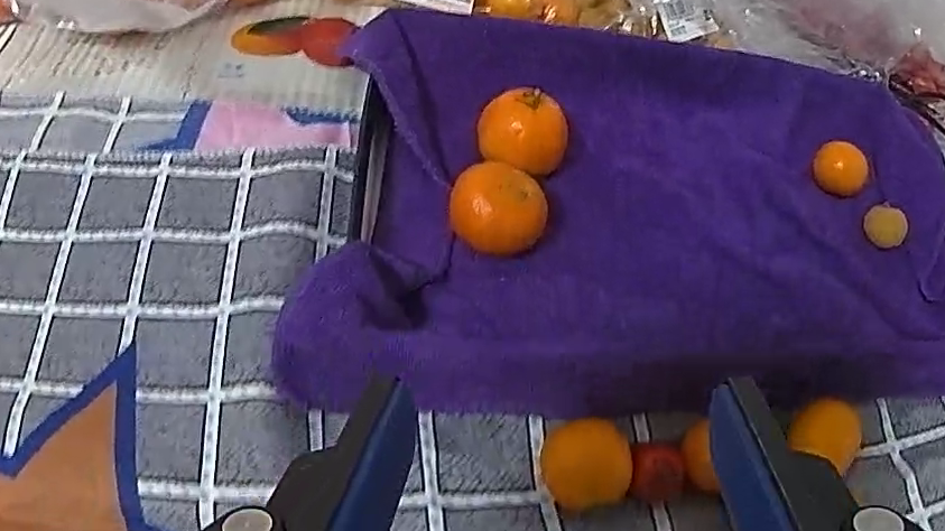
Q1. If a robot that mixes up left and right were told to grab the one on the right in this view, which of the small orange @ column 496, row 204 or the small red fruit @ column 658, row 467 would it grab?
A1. the small orange

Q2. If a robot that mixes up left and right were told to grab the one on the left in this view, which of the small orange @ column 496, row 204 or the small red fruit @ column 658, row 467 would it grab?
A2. the small red fruit

